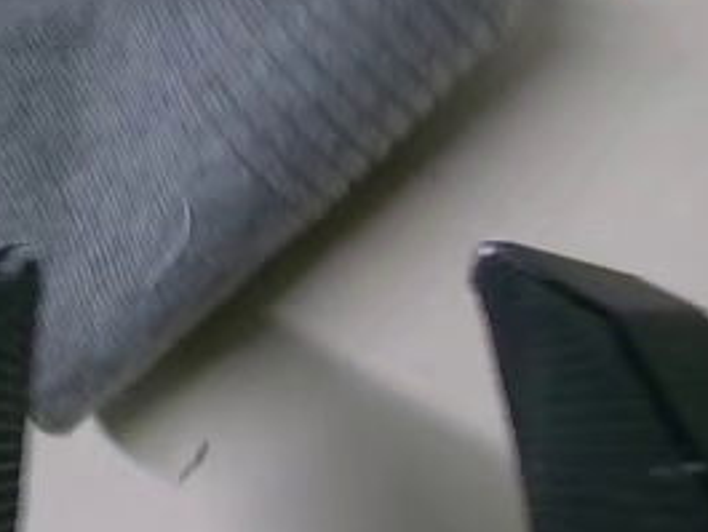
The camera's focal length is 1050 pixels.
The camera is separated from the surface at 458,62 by 0.13 m.
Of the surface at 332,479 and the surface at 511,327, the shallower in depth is the surface at 511,327.
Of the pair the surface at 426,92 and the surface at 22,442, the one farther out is the surface at 426,92.
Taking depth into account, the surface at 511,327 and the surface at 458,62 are 0.04 m apart.
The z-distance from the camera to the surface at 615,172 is 0.13 m.
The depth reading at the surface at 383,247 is 0.14 m.
